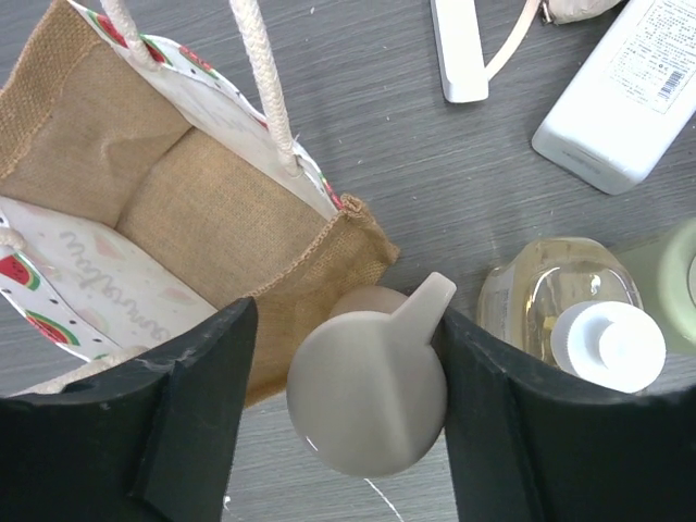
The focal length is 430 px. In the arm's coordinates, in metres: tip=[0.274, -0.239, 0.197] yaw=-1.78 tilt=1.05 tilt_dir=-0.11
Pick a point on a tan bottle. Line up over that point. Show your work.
Tan bottle: pixel (365, 377)
Spot straight below the gripper: (341, 311)
Offset right in the image ≈ 0.011 m
Offset up in the image ≈ -0.020 m
Image right, in the arm's axes = (cos(yaw), sin(yaw)) = (cos(-1.78), sin(-1.78)) = (-0.208, -0.978)
Image up, in the arm's axes = (-sin(yaw), cos(yaw)) = (0.978, -0.208)
Move = offset right × image right + offset up × image up = 0.011 × (-0.208, -0.978) + (-0.020) × (0.978, -0.208) = (-0.022, -0.007) m
Target = tip + move = (0.274, -0.239) + (-0.022, -0.007) = (0.252, -0.246) m
Length of the move = √((-0.022)² + (-0.007)²) = 0.023 m
Lined up already (within 0.02 m)? 0.023 ≥ 0.02, so no
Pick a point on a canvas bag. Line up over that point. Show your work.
Canvas bag: pixel (160, 203)
Spot straight below the gripper: (341, 311)
Offset right in the image ≈ -0.194 m
Offset up in the image ≈ 0.101 m
Image right, in the arm's axes = (cos(yaw), sin(yaw)) = (cos(-1.78), sin(-1.78)) = (-0.208, -0.978)
Image up, in the arm's axes = (-sin(yaw), cos(yaw)) = (0.978, -0.208)
Move = offset right × image right + offset up × image up = -0.194 × (-0.208, -0.978) + 0.101 × (0.978, -0.208) = (0.139, 0.169) m
Target = tip + move = (0.274, -0.239) + (0.139, 0.169) = (0.413, -0.070) m
Length of the move = √(0.139² + 0.169²) = 0.219 m
Lined up already (within 0.02 m)? 0.219 ≥ 0.02, so no
